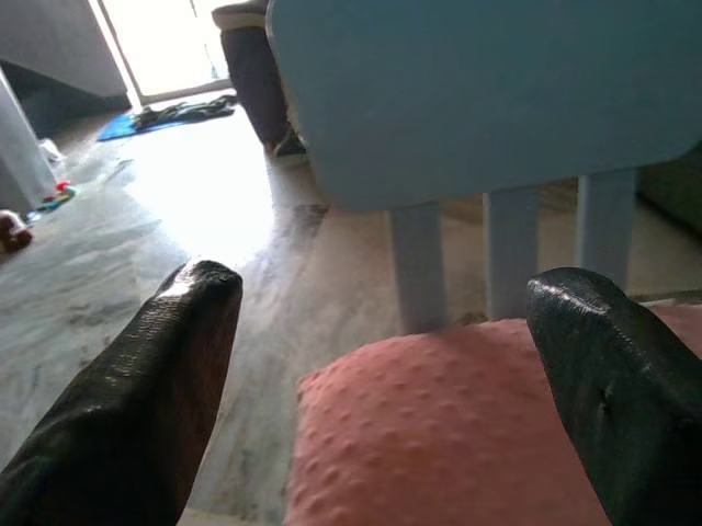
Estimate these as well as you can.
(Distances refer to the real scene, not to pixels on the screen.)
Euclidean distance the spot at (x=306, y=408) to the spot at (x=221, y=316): 0.31 meters
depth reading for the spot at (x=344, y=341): 0.88 meters
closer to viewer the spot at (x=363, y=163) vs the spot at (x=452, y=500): the spot at (x=452, y=500)
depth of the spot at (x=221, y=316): 0.09 meters
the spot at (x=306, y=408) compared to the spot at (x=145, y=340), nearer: the spot at (x=145, y=340)
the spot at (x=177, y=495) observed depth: 0.07 meters
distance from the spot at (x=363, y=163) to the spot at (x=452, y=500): 0.24 meters
